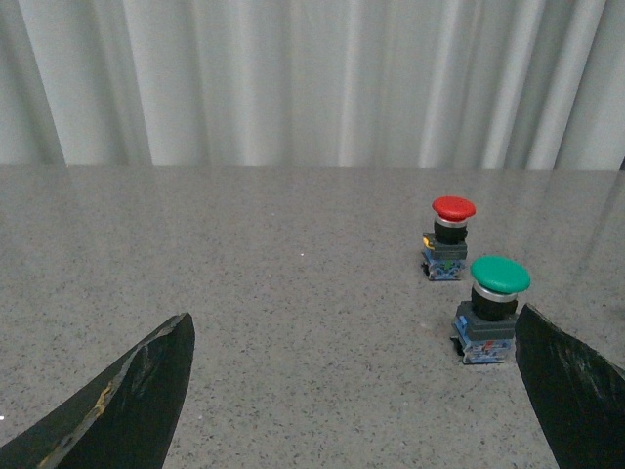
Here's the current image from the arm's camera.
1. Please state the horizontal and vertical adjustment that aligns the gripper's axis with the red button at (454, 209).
4.6 inches right, then 3.3 inches down
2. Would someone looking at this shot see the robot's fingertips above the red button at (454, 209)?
no
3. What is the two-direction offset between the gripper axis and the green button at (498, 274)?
4.5 inches right, then 3.3 inches down
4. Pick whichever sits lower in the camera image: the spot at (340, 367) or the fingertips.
the spot at (340, 367)
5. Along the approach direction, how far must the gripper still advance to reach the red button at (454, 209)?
9.2 inches
